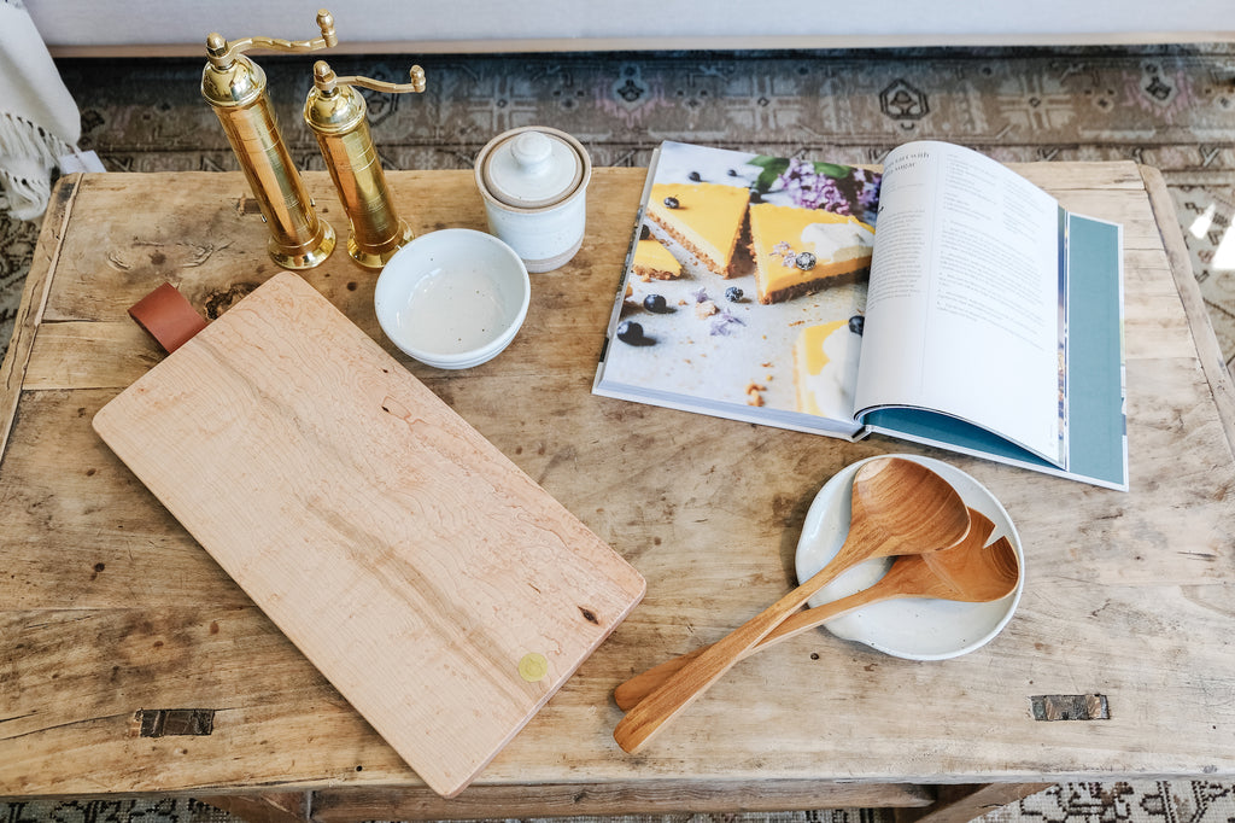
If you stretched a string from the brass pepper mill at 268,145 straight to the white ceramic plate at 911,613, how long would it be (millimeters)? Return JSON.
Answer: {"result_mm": 608}
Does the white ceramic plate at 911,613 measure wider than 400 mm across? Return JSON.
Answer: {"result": false}
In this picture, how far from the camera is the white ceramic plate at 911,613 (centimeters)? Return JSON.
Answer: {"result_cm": 78.2}
